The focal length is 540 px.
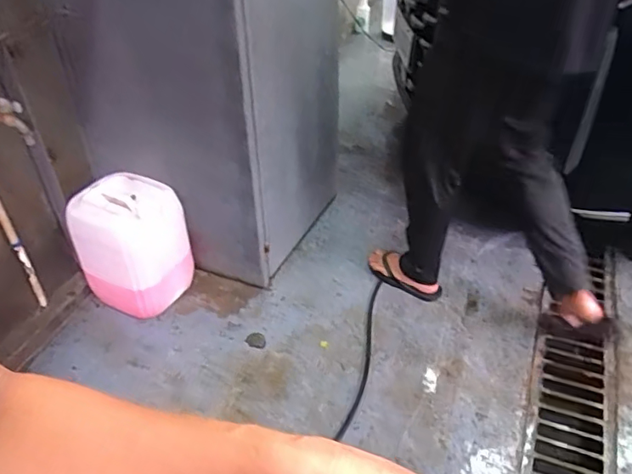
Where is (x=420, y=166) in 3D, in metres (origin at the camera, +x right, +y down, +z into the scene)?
(0.272, -0.183, 1.416)

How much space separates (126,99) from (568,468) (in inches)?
55.75

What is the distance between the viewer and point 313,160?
1.94m

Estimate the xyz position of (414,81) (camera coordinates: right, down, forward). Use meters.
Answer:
(0.350, -0.549, 1.916)

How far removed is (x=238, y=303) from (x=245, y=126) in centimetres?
61.7

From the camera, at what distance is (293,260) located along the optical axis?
6.003 feet

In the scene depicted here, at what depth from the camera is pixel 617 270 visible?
1803mm

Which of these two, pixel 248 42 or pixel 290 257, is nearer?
pixel 248 42

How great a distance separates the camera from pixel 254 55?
1235 millimetres

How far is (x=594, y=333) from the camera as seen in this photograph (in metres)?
1.57

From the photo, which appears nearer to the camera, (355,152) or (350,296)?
(350,296)

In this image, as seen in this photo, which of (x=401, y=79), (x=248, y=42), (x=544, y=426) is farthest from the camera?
(x=401, y=79)

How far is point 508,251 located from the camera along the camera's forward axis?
185.7 centimetres

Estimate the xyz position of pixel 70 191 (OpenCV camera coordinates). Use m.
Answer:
(-0.694, -0.129, 1.534)

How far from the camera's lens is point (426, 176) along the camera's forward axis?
141.2 cm

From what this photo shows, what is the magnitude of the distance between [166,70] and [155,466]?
116.7 cm

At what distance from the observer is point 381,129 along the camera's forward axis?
93.91 inches

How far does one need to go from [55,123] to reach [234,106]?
1.724ft

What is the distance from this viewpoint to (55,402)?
29.6cm

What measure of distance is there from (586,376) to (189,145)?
1239mm

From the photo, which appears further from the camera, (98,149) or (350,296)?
(350,296)

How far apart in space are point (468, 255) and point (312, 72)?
859mm

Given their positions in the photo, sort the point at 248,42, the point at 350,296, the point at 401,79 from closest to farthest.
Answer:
the point at 248,42
the point at 350,296
the point at 401,79
